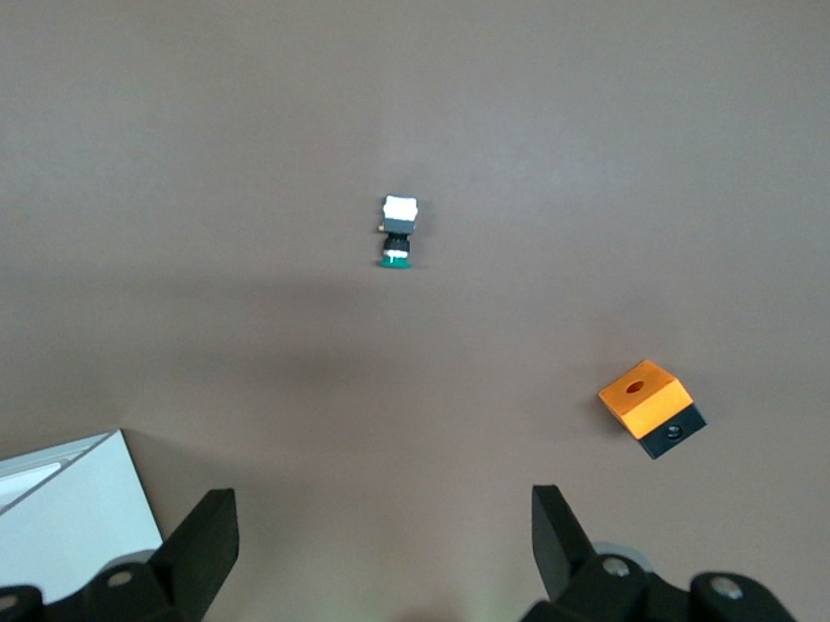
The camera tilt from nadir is 11 deg.
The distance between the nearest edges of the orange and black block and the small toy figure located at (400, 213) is 27 centimetres.
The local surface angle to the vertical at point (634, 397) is 1 deg.
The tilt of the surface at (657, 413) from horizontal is 1 deg.
